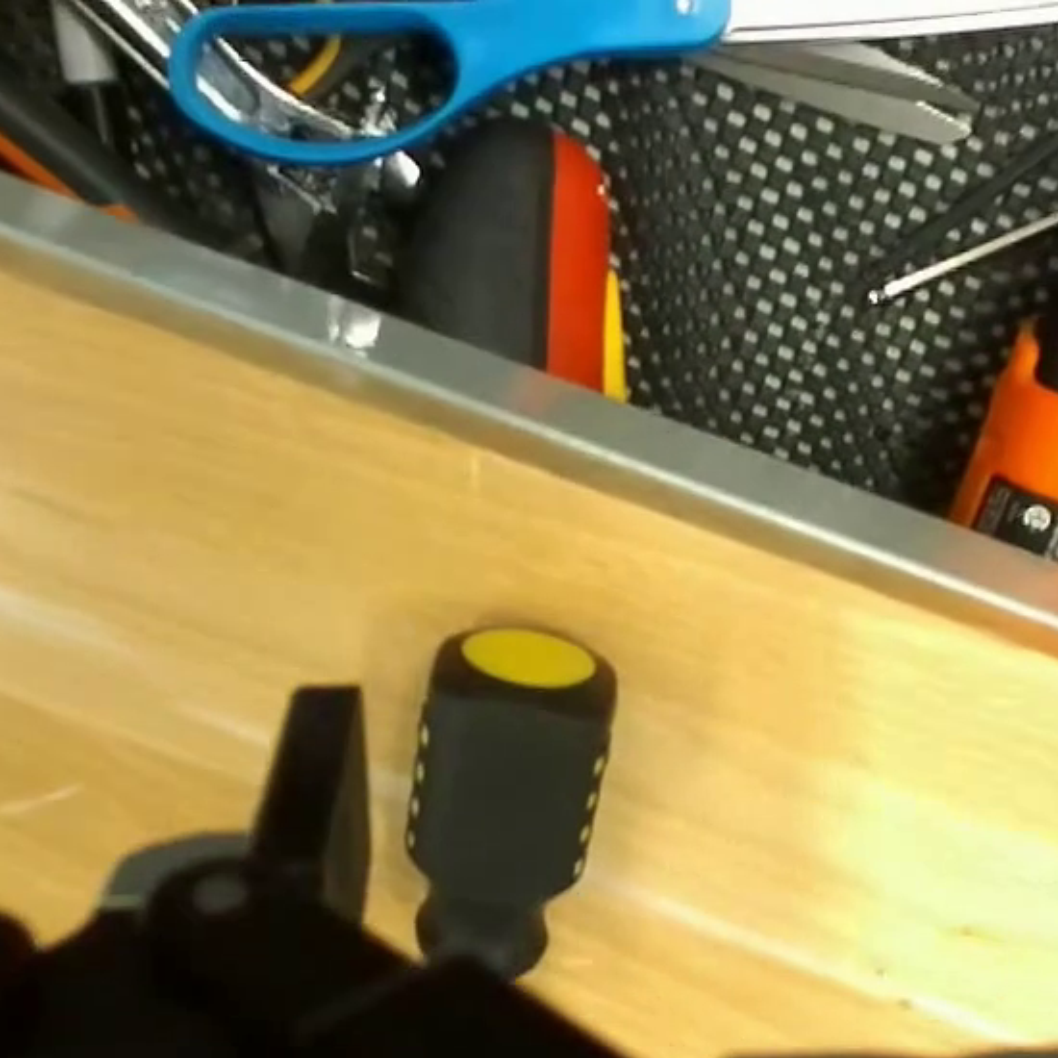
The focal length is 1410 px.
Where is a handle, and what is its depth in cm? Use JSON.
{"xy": [512, 787], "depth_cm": 23.5}
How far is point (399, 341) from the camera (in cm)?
27.5
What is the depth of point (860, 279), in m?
0.350
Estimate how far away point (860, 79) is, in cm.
33.0
